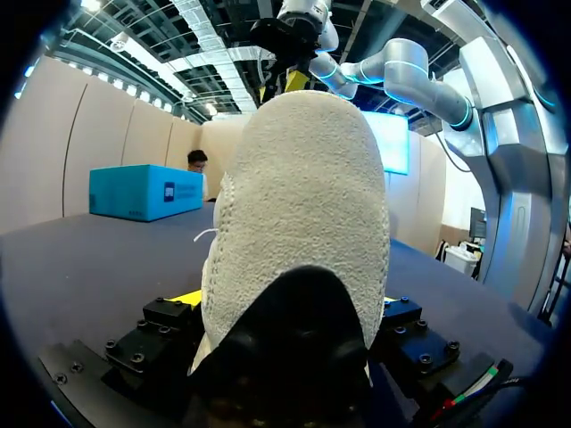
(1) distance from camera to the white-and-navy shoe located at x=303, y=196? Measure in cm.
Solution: Close to 5.2 cm.
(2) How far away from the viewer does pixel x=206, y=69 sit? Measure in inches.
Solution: Its depth is about 122.6 in.
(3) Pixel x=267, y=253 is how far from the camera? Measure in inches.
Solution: Pixel x=267, y=253 sits about 2.1 in away.
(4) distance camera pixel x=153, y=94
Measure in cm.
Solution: Estimated at 347.1 cm.
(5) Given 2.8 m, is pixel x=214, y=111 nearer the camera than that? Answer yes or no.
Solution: no
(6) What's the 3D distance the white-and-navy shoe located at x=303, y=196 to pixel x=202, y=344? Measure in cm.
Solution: That's roughly 7.6 cm.
